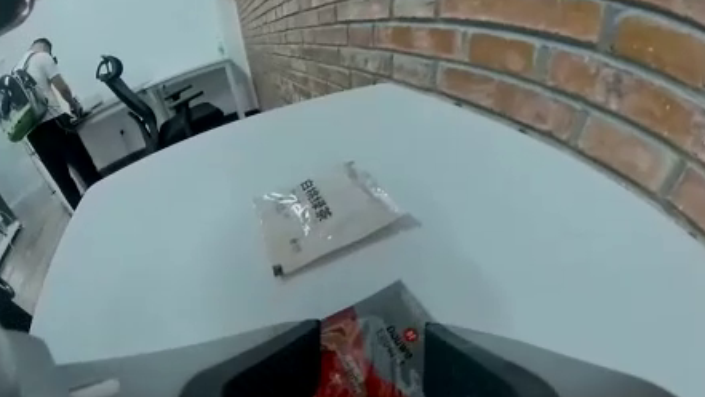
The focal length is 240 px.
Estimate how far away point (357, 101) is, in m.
0.381
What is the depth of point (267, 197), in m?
0.200
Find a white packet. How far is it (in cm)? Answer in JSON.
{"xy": [309, 220], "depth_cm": 17.2}
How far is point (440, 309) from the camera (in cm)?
12.7
